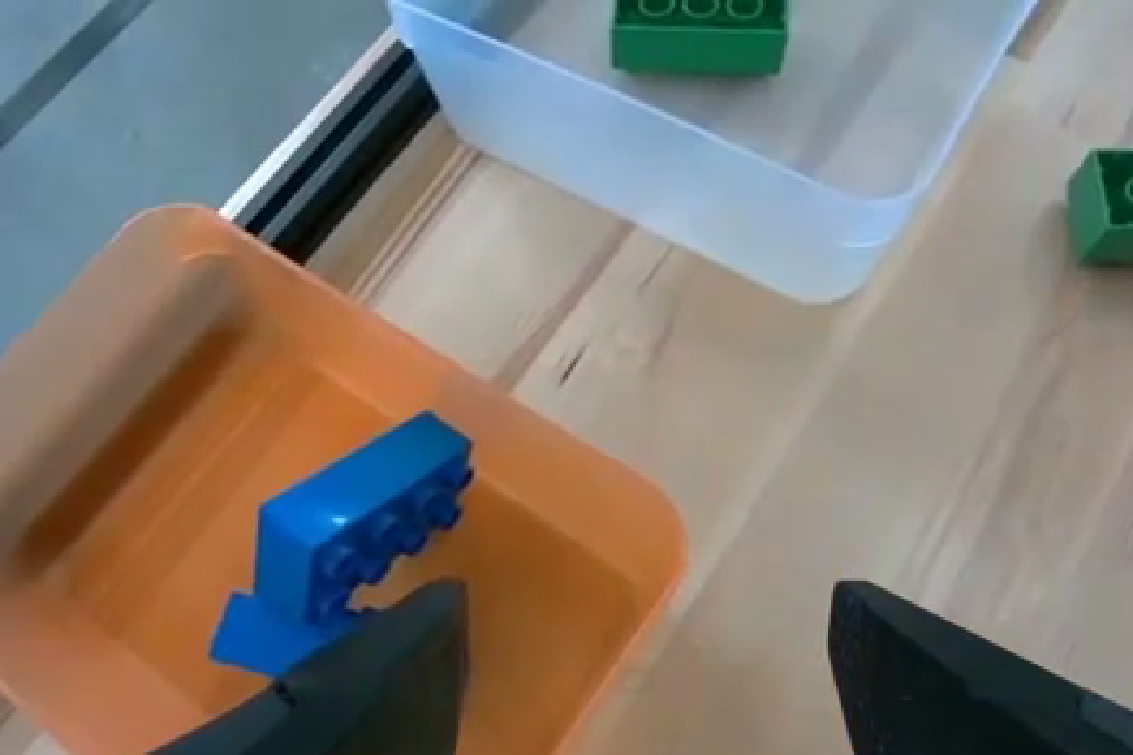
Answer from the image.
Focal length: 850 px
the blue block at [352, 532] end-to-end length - 7 cm
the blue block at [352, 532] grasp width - 3 cm
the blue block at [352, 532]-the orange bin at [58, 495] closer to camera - The blue block
